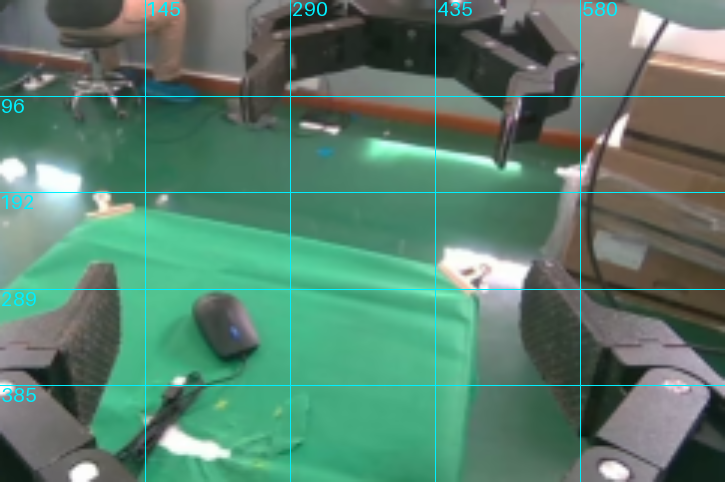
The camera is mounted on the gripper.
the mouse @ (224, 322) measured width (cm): 6
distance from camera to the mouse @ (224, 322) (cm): 73
